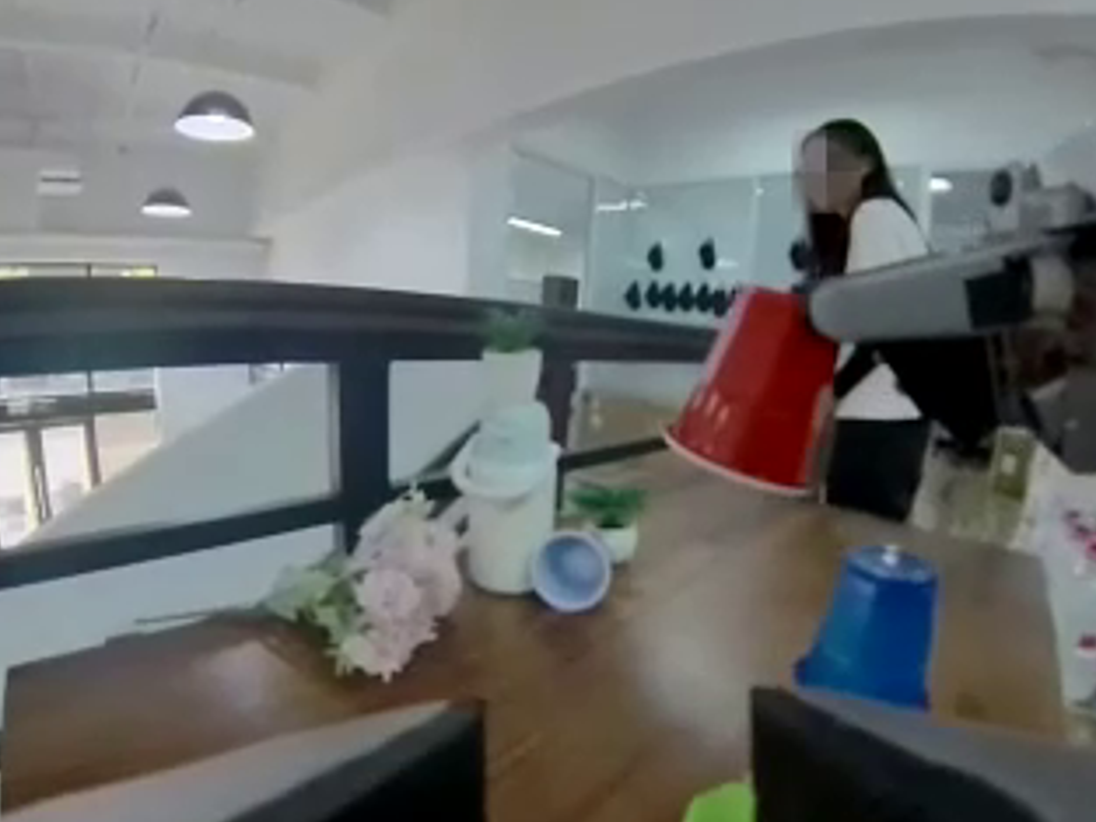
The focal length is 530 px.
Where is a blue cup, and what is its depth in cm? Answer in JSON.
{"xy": [873, 645], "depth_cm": 22.7}
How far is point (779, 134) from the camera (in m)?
3.462
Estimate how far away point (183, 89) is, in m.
3.226
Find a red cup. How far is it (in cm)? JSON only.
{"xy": [747, 421], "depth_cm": 21.5}
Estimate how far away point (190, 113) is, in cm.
244.7
